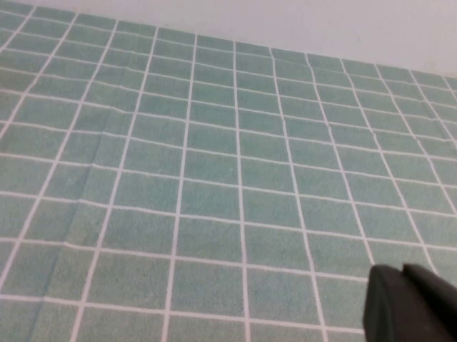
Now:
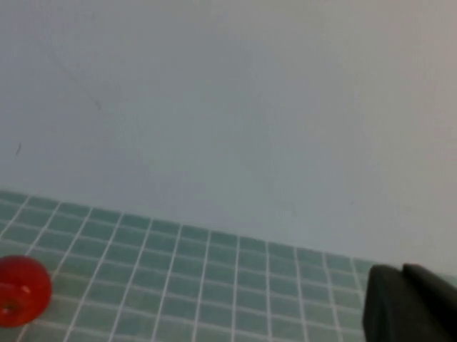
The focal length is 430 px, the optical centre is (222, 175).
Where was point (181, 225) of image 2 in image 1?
[156, 31]
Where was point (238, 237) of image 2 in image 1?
[232, 44]
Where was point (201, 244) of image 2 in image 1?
[184, 49]
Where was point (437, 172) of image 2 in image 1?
out of view
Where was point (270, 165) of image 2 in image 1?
out of view
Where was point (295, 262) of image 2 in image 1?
[307, 68]
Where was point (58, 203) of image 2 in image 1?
out of view
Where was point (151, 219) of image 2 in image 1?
[116, 24]
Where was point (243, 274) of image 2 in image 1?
[243, 77]
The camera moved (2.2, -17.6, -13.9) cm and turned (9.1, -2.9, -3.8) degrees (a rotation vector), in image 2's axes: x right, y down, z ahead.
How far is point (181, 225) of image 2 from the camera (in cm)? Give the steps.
Match in image 1: (156, 31)
Lens distortion: small
Corrected for the turn = (156, 31) rotated by (-9.1, 2.9, 3.8) degrees = (187, 101)
Shift in y = 101 - 225 = -124 px
Pixels from centre = 101 - 175 = -74 px
Depth = (focal length · move down - pixels from centre · move ahead) / shift = (430 · (-17.6) - (-74) · (-13.9)) / (-124) = (-7568 - 1028.6) / (-124) = -8596.6 / (-124) = 69.3 cm
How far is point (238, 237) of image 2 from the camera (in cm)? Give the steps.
Match in image 1: (232, 44)
Lens distortion: small
Corrected for the turn = (232, 44) rotated by (-9.1, 2.9, 3.8) degrees = (259, 117)
Shift in y = 117 - 237 = -120 px
Pixels from centre = 117 - 175 = -58 px
Depth = (focal length · move down - pixels from centre · move ahead) / shift = (430 · (-17.6) - (-58) · (-13.9)) / (-120) = (-7568 - 806.2) / (-120) = -8374.2 / (-120) = 69.8 cm
